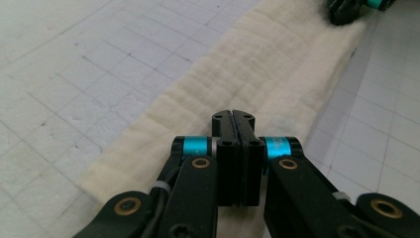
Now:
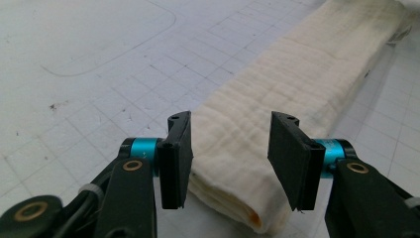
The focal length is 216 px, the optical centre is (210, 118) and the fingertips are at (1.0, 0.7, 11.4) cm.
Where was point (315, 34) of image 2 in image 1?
[294, 9]
